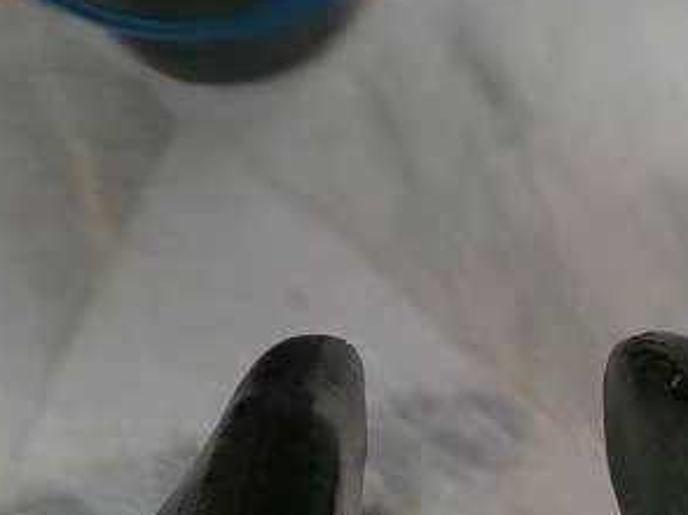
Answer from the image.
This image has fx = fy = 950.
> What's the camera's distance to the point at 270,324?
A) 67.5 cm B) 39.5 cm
A
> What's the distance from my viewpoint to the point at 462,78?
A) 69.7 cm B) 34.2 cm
A
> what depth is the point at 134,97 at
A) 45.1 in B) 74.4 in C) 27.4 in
C
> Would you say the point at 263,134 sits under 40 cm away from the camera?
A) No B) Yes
A
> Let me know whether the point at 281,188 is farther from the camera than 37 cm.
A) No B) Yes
B
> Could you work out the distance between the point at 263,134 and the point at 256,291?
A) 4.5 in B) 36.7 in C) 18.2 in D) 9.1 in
A
